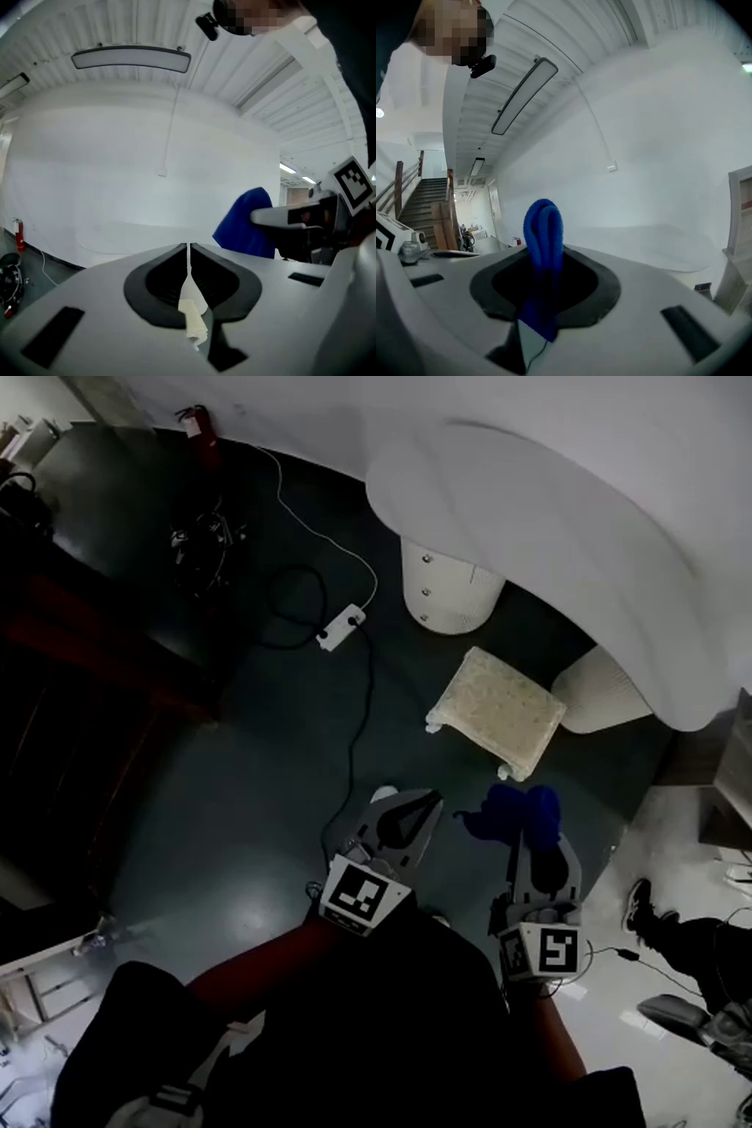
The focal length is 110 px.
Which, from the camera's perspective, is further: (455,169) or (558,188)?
(455,169)

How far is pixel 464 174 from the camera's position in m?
2.67

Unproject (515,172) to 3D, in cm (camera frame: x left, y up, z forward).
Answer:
(98.7, 31.1, 209.0)

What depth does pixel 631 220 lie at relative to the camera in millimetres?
924

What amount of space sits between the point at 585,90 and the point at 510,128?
1.39m

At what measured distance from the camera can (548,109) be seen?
4.559 ft

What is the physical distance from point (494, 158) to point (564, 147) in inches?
90.22

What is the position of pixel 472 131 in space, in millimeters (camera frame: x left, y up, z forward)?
(1539, 1006, 1387)

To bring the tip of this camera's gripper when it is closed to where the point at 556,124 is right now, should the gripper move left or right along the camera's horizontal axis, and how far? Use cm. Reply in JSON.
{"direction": "left", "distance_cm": 5.9}

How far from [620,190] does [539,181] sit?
3.662 feet

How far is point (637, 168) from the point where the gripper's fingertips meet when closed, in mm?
1026

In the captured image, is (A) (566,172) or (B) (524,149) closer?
(A) (566,172)

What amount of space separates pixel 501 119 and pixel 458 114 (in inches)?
22.06

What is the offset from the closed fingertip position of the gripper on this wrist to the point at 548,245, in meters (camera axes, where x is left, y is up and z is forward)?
(-0.011, 0.003, -0.015)

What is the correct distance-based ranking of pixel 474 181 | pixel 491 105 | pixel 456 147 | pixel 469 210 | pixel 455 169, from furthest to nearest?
1. pixel 469 210
2. pixel 474 181
3. pixel 455 169
4. pixel 456 147
5. pixel 491 105

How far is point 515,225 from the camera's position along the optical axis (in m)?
2.29

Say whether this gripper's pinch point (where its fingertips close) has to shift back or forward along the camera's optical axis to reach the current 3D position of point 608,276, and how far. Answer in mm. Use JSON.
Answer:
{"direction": "back", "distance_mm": 48}

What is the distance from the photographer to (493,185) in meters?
3.04

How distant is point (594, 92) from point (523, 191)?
1835 millimetres

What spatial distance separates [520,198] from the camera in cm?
204.2

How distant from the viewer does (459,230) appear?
1825mm

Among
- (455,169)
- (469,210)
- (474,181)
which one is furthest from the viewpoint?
(469,210)

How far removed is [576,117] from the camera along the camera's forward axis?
115.9 cm

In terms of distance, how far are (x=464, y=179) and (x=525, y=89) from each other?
12.854 ft

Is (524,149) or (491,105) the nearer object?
(491,105)

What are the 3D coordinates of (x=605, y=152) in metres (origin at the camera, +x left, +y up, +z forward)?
(-0.402, 0.338, 1.024)

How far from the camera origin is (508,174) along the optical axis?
228.5 cm
